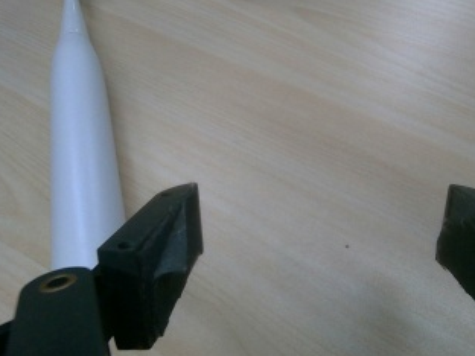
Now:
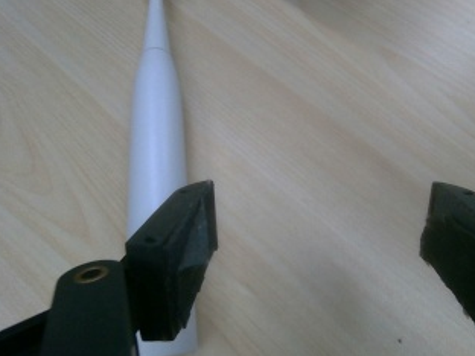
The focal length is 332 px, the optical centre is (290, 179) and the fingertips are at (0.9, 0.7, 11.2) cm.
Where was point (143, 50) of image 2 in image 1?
[59, 38]
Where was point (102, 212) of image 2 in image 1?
[33, 189]
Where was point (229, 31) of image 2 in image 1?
[148, 18]
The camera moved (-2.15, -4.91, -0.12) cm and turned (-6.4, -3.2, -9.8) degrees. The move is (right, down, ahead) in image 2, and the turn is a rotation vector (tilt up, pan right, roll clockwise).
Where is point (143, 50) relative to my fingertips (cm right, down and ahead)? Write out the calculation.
In image 1: (59, 38)
Lens distortion: small
Without the rotation = (59, 38) rotated by (6.4, 3.2, 9.8) degrees = (103, -40)
Disparity in y = -40 - 50 = -90 px
Pixels from centre = -40 - 179 = -219 px
Depth = (focal length × move down - pixels from centre × move ahead) / disparity = (332 × (-4.91) - (-219) × (-0.12)) / (-90) = (-1630.12 - 26.28) / (-90) = -1656.4 / (-90) = 18.4 cm
Right of the camera = (x - centre x) × depth / focal length = (143 - 290) × 18.4 / 332 = -8.1 cm
Down from the camera = (y - centre y) × depth / focal length = (50 - 179) × 18.4 / 332 = -7.1 cm
From the fingertips = (right, down, depth) - fingertips = (-8.1, -7.1, 18.4) - (0.9, 0.7, 11.2) = (-9.0, -7.8, 7.2) cm
Between the fingers? no
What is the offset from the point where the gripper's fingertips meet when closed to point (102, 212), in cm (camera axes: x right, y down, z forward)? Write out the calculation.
In image 1: (33, 189)
Lens distortion: small
Without the rotation = (33, 189) rotated by (6.4, 3.2, 9.8) degrees = (64, 111)
Disparity in y = 111 - 212 = -101 px
Pixels from centre = 111 - 179 = -68 px
Depth = (focal length × move down - pixels from centre × move ahead) / disparity = (332 × (-4.91) - (-68) × (-0.12)) / (-101) = (-1630.12 - 8.16) / (-101) = -1638.28 / (-101) = 16.2 cm
Right of the camera = (x - centre x) × depth / focal length = (102 - 290) × 16.2 / 332 = -9.2 cm
Down from the camera = (y - centre y) × depth / focal length = (212 - 179) × 16.2 / 332 = 1.6 cm
From the fingertips = (right, down, depth) - fingertips = (-9.2, 1.6, 16.2) - (0.9, 0.7, 11.2) = (-10.1, 0.9, 5.0) cm
Between the fingers? no
